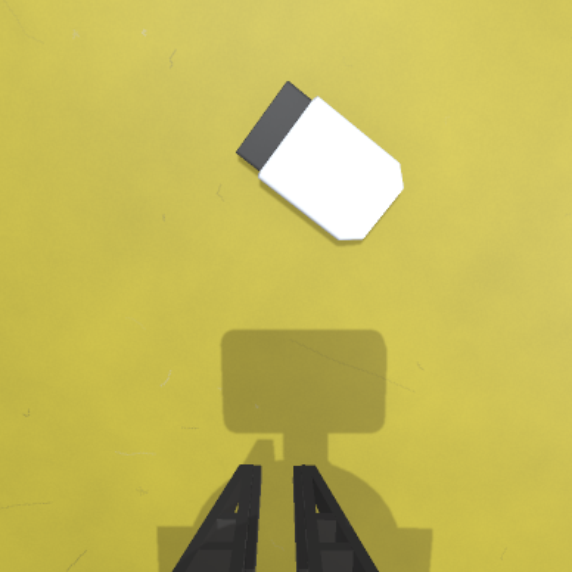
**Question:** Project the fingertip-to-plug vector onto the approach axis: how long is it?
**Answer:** ~5.1 centimetres

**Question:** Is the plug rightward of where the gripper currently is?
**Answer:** Yep

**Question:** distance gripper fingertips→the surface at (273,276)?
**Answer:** ~7.3 centimetres

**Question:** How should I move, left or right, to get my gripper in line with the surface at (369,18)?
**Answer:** Right

